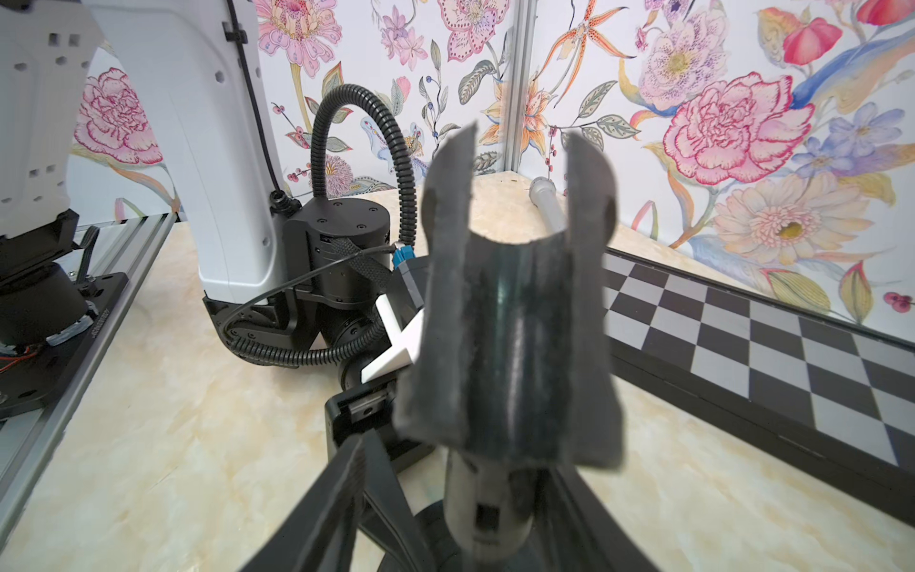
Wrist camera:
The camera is 24 centimetres above the table.
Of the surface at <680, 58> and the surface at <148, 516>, the surface at <148, 516> is lower.
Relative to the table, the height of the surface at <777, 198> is 9 centimetres.
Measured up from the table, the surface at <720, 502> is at 0 centimetres.
